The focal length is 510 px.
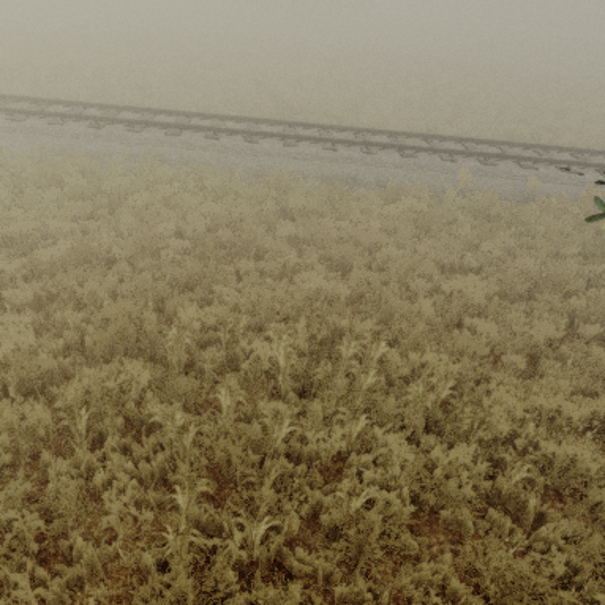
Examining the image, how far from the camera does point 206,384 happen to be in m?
5.96

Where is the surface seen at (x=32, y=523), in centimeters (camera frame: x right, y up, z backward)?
(-235, -193, -393)

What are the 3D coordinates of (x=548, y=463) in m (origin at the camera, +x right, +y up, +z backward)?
(2.89, -1.96, -6.28)

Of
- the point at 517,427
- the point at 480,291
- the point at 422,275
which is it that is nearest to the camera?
the point at 517,427

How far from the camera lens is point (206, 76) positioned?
995 inches

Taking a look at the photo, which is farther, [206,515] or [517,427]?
[517,427]

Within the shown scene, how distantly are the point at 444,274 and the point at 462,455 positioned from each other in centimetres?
549

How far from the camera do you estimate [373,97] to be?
24.1m

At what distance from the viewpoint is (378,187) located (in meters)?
13.5

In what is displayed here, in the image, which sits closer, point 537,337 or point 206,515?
point 206,515

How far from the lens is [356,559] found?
15.6 ft

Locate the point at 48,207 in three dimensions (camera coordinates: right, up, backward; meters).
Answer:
(-5.31, 1.95, -10.20)

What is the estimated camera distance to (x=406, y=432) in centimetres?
588

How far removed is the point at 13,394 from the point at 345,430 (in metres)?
3.89

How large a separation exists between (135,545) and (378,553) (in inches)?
89.1

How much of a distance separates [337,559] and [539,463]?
112 inches

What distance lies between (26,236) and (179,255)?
2762mm

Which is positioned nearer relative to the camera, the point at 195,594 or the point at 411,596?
the point at 195,594

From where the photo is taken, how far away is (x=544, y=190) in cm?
1426

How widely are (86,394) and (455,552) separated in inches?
169

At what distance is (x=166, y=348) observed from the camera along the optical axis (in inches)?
259

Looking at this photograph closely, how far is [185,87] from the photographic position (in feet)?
66.8

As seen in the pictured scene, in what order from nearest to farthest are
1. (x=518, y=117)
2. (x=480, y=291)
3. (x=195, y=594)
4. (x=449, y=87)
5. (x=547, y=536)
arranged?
(x=195, y=594) → (x=547, y=536) → (x=480, y=291) → (x=518, y=117) → (x=449, y=87)
